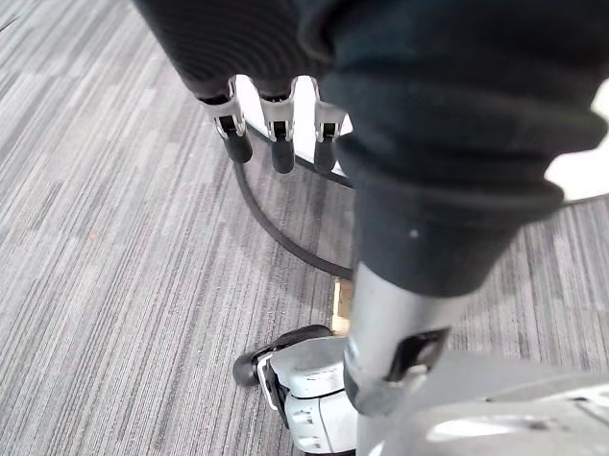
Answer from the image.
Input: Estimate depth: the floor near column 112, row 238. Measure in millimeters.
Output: 655 mm
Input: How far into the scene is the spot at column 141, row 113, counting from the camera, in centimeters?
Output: 82.1 cm
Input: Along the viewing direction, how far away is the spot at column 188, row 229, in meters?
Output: 0.666 m
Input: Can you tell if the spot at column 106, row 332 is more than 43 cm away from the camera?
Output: Yes
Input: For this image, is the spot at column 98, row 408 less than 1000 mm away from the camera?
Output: Yes
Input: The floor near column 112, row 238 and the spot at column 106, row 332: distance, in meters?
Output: 0.201 m
